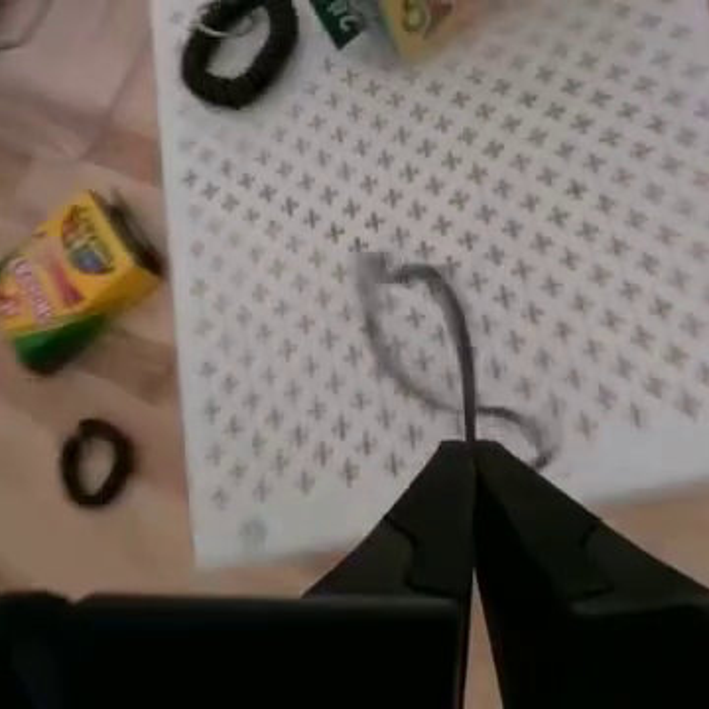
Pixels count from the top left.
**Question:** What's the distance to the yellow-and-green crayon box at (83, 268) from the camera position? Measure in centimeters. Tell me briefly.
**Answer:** The yellow-and-green crayon box at (83, 268) appears at a camera distance of 39.9 centimeters.

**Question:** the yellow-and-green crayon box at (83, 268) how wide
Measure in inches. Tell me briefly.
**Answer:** The estimated width of the yellow-and-green crayon box at (83, 268) is 4.2 inches.

